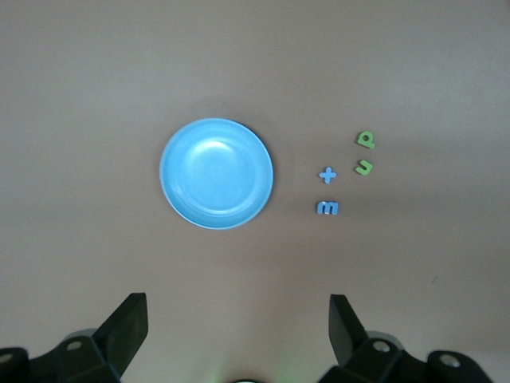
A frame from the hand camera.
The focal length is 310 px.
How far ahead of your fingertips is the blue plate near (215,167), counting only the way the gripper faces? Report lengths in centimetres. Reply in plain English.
The gripper's remaining advance to be level with the blue plate near (215,167) is 40.6 cm.
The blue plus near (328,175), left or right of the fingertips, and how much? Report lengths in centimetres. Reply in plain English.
The left-right offset of the blue plus near (328,175) with respect to the end effector is 13.9 cm right.
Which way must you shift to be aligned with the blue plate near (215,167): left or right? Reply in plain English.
From the hand's current position, the blue plate near (215,167) is to the left.
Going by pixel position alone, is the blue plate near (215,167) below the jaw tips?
No.
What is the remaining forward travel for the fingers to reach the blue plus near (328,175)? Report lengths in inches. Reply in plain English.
The forward offset of the blue plus near (328,175) from the gripper's fingertips along the gripper's pointing direction is 15.9 in.
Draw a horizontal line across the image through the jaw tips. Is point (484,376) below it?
Yes.
